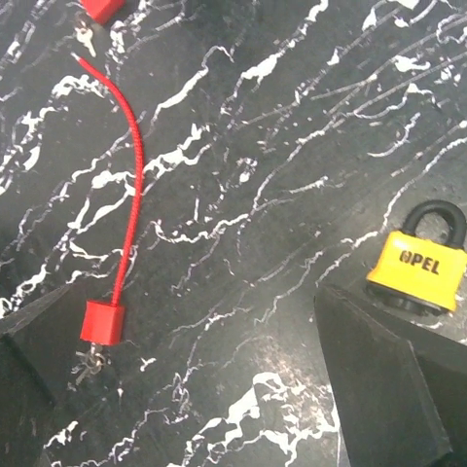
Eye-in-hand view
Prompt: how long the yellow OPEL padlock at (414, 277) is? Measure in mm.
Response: about 68 millimetres

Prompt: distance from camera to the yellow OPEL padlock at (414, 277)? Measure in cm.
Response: about 23.8 centimetres

